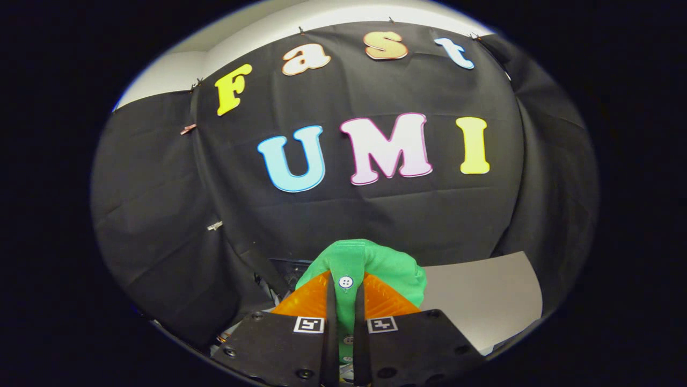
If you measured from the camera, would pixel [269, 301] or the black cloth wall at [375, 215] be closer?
the black cloth wall at [375, 215]
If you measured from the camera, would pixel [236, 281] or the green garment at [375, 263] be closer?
the green garment at [375, 263]
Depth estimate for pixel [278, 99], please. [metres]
around 0.637 metres
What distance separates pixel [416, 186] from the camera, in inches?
around 29.0 inches
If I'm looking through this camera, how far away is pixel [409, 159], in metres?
around 0.694 metres
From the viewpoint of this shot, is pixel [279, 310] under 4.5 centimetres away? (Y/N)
N
